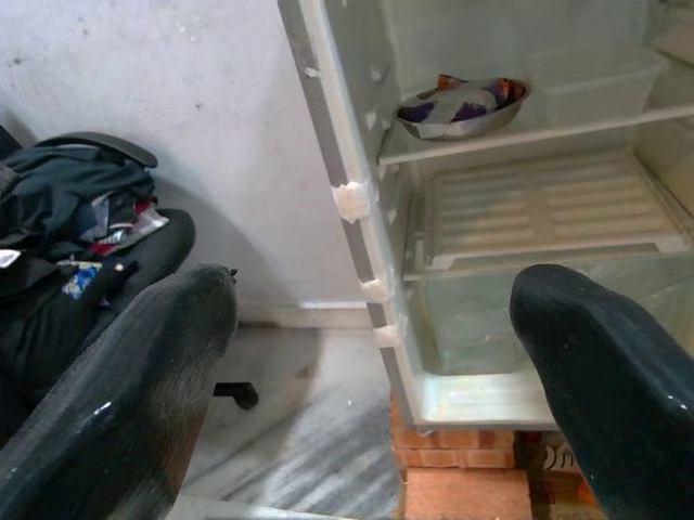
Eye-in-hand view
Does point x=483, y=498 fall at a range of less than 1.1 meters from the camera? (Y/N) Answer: Y.
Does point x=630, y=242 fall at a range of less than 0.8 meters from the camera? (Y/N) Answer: Y.
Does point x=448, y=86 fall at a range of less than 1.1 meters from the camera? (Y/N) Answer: Y.
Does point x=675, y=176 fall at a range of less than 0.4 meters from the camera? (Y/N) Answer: N.
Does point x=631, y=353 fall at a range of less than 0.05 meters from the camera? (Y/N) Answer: N.
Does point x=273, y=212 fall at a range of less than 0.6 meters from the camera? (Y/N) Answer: N.
